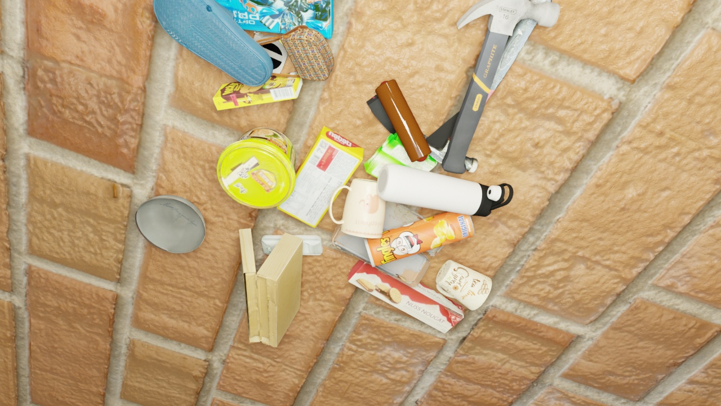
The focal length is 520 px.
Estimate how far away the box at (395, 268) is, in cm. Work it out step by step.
Endpoints: (336, 227), (424, 274)
Real span ≈ 20.8 cm
Span in the image = √((424 - 336)² + (274 - 227)²) = 100 px
Depth = focal length × real span / span in the image = 520 × 20.8 / 100 = 108.2 cm
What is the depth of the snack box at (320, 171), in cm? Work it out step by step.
Endpoints: (345, 138), (297, 219)
Real span ≈ 18.6 cm
Span in the image = √((345 - 297)² + (219 - 138)²) = 94 px
Depth = focal length × real span / span in the image = 520 × 18.6 / 94 = 102.9 cm
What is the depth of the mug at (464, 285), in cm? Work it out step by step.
Endpoints: (437, 272), (487, 297)
Real span ≈ 12.2 cm
Span in the image = √((487 - 437)² + (297 - 272)²) = 56 px
Depth = focal length × real span / span in the image = 520 × 12.2 / 56 = 113.3 cm
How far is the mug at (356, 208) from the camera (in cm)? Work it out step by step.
Endpoints: (356, 178), (356, 236)
Real span ≈ 11.2 cm
Span in the image = 236 - 178 = 58 px
Depth = focal length × real span / span in the image = 520 × 11.2 / 58 = 100.4 cm
